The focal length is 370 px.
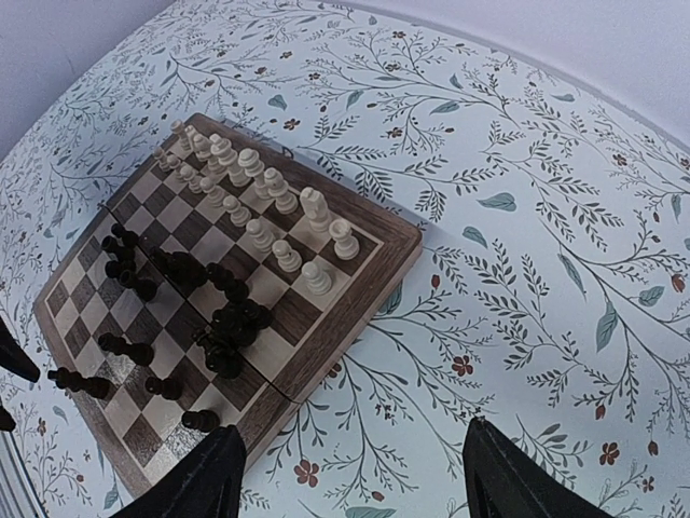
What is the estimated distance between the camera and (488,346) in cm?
23.1

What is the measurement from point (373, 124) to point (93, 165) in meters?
0.379

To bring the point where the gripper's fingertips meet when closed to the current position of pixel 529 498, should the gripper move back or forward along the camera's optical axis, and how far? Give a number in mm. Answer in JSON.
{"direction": "back", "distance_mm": 38}

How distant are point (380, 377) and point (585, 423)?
14.8cm

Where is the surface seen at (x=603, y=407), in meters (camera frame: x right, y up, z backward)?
(0.175, -0.103, -0.195)

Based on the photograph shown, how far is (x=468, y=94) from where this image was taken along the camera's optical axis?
33.5 centimetres

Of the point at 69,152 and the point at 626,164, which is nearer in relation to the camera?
the point at 626,164

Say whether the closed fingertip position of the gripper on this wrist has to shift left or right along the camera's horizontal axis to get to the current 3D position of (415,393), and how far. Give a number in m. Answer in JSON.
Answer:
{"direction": "right", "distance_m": 0.044}

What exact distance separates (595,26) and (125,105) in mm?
630

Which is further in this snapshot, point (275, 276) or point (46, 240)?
point (46, 240)

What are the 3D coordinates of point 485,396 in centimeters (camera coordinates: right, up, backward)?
(9.1, -9.2, -21.7)

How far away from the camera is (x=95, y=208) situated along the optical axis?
368 mm

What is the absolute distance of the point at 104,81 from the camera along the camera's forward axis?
53.2 centimetres

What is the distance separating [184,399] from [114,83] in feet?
1.893

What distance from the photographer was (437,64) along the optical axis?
14.35 inches

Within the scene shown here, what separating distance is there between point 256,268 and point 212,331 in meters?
0.057

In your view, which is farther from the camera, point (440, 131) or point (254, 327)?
point (440, 131)

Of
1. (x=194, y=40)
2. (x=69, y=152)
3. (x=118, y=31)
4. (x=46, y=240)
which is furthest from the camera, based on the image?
(x=118, y=31)

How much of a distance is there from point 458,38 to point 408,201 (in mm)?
256

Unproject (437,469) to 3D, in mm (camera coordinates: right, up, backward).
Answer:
(57, -136, -202)

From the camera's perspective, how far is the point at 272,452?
8.85 inches

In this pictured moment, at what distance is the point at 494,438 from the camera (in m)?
0.078

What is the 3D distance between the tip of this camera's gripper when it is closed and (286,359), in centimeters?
13.9

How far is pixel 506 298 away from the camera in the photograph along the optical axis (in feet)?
0.798

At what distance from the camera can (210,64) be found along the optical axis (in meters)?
0.454

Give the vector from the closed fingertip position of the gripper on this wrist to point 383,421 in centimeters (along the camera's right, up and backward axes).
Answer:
(2.2, -5.5, -12.9)

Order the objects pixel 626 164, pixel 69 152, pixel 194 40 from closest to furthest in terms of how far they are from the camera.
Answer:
pixel 626 164, pixel 69 152, pixel 194 40
